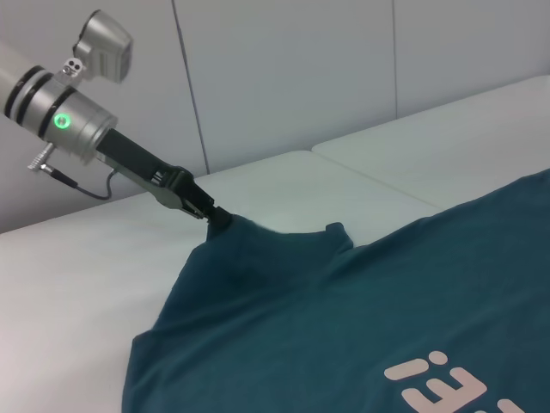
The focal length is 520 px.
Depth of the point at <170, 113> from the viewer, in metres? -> 0.816 meters
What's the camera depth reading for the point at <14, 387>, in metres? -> 0.440 meters
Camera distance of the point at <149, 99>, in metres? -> 0.797 meters
